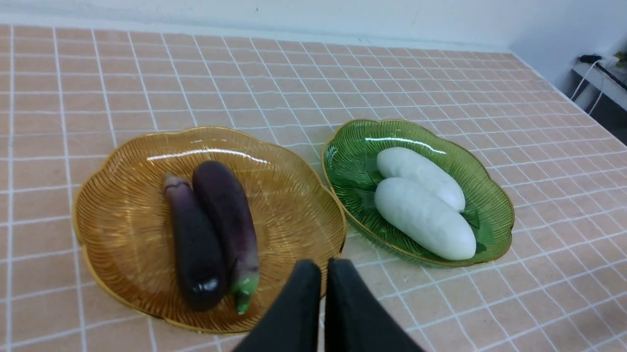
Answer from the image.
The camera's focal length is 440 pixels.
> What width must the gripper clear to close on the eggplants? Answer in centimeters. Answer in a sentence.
Side to side, the width of the eggplants is about 3.8 cm.
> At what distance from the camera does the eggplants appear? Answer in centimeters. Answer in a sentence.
Along the camera's viewing axis, the eggplants are 40.8 cm out.
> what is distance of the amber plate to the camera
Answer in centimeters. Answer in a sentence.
The distance between the camera and the amber plate comes out to 42.9 cm.
